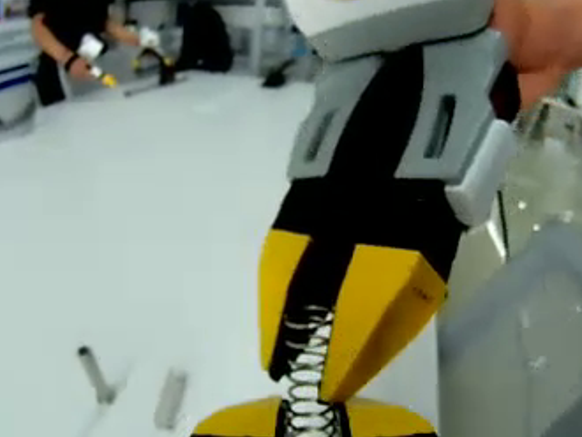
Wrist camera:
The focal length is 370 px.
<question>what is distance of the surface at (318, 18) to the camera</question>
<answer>5.0 in</answer>
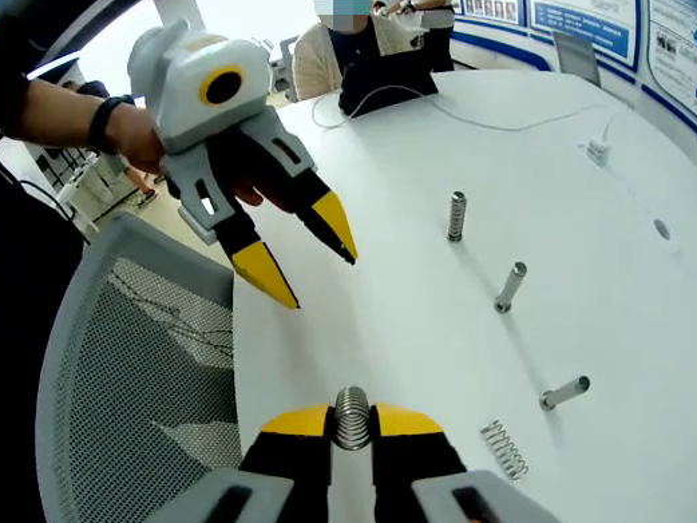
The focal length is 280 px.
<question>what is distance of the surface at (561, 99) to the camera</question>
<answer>18.8 in</answer>
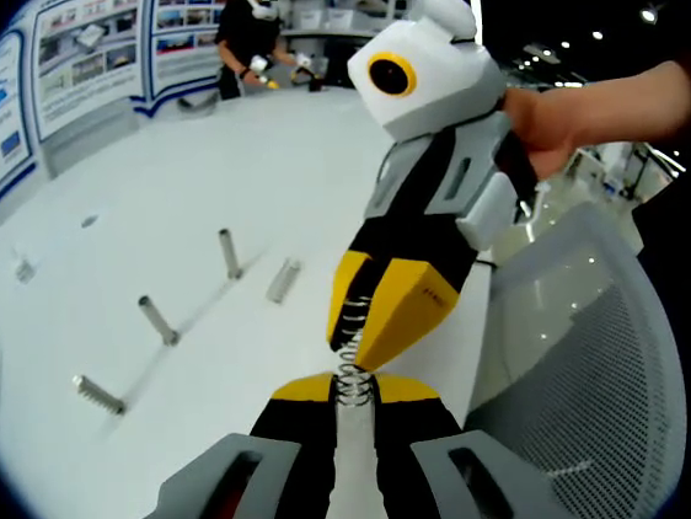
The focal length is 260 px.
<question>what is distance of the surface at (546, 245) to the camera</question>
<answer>9.4 in</answer>
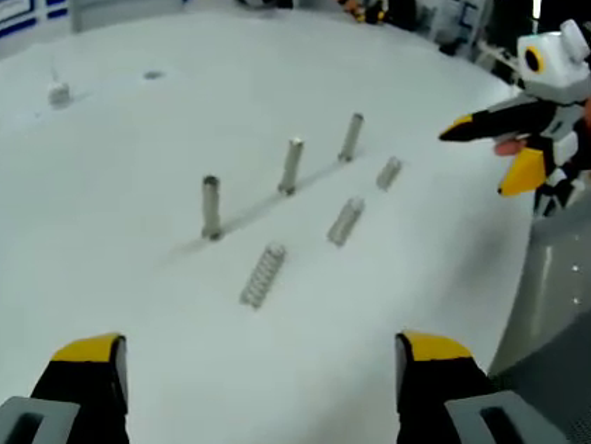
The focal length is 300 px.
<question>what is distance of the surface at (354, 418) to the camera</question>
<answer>6.3 in</answer>
